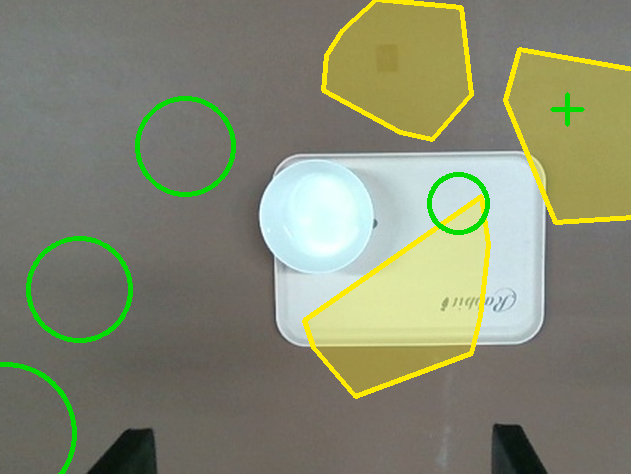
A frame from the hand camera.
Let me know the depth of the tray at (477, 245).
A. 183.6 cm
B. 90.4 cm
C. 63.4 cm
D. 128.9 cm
C.
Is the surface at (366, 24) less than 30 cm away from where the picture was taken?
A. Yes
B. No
B.
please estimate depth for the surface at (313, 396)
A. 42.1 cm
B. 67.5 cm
B.
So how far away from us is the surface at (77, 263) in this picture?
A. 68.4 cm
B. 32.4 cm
A.
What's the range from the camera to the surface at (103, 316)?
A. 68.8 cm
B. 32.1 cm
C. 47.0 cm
A.
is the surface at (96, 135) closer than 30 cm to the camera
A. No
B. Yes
A.
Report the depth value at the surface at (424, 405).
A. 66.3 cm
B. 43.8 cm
A.
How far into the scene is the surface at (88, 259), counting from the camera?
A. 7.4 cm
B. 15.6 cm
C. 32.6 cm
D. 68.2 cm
D.
